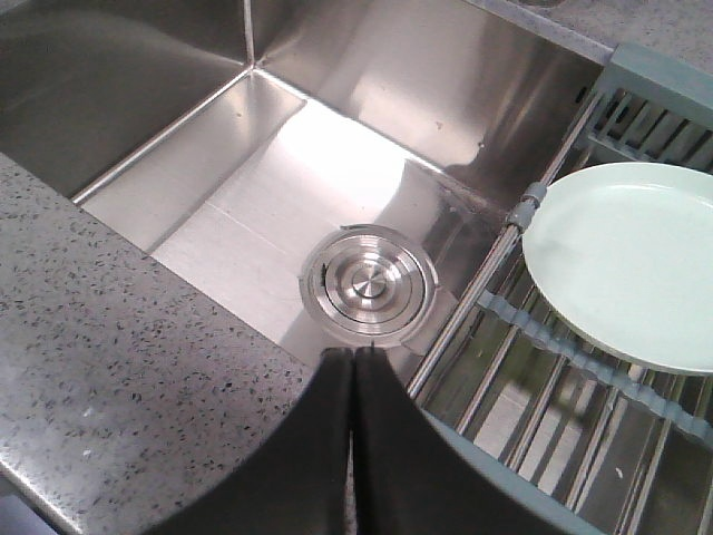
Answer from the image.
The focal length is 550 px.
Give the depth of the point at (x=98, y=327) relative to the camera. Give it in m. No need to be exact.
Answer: 0.27 m.
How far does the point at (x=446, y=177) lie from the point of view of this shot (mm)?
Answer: 621 mm.
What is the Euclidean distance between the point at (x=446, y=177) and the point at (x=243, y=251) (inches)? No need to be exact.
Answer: 9 in.
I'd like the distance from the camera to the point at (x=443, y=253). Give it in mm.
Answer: 574 mm.
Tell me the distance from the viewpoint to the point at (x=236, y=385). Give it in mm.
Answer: 263 mm.
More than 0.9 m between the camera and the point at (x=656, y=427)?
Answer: No.
